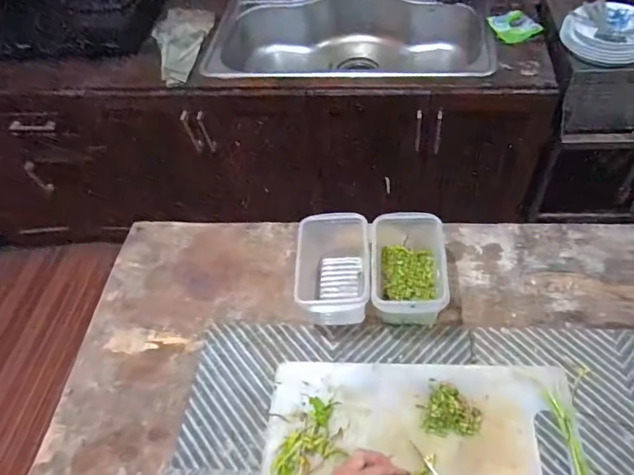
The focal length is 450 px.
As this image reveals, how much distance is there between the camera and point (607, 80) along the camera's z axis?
1080 mm

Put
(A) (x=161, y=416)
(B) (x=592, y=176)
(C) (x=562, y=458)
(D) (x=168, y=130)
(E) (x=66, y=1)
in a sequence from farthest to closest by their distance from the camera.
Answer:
1. (E) (x=66, y=1)
2. (D) (x=168, y=130)
3. (B) (x=592, y=176)
4. (A) (x=161, y=416)
5. (C) (x=562, y=458)

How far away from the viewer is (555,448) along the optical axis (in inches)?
21.35

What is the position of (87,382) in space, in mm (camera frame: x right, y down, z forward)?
(-336, 214, 718)

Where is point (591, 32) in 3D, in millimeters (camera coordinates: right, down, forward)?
(703, -527, 1068)

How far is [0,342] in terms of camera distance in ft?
5.73

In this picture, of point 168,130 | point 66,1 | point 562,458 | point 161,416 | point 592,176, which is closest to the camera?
point 562,458

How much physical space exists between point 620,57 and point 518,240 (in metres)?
0.69

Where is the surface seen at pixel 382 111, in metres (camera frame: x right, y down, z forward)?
(0.186, -0.353, 1.235)

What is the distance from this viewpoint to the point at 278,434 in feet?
1.99

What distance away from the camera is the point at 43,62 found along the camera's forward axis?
177.7cm

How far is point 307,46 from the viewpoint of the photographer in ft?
5.25

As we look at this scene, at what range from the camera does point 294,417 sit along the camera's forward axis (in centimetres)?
61.4

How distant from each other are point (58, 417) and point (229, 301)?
27.8cm

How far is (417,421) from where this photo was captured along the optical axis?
0.59m

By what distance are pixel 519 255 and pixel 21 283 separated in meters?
1.78

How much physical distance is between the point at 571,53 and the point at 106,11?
62.57 inches

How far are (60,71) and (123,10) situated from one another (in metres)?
0.34

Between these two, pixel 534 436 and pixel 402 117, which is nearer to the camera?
pixel 534 436

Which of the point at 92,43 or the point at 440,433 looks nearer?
the point at 440,433

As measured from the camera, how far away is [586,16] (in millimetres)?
1093

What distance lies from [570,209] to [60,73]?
1.87m
